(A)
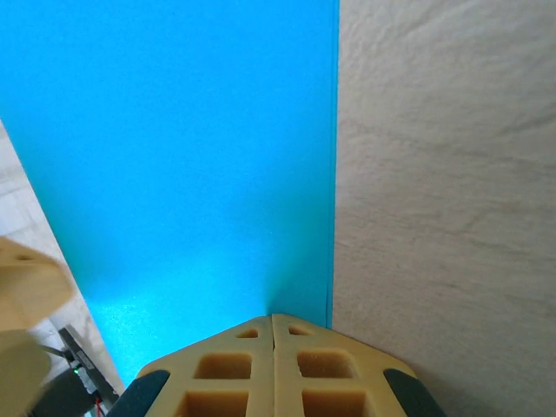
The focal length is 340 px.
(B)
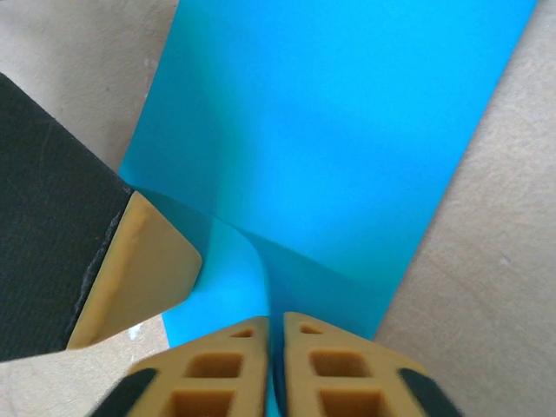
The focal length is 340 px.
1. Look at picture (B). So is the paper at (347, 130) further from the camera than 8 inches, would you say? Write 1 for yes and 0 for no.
0
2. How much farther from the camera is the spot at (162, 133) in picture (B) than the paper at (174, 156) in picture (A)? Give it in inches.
1.5
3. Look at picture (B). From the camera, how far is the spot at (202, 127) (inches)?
4.3
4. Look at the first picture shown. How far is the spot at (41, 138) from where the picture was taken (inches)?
3.5
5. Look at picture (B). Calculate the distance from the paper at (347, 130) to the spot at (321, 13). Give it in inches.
1.3
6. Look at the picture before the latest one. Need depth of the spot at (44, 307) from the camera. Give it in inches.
5.1
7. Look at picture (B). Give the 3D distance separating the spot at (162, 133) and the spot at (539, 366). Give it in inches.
4.7
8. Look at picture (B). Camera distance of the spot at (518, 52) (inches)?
2.9
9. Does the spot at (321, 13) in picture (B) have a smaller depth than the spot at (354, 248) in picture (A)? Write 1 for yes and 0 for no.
0
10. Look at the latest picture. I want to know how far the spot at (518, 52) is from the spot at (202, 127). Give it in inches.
3.3
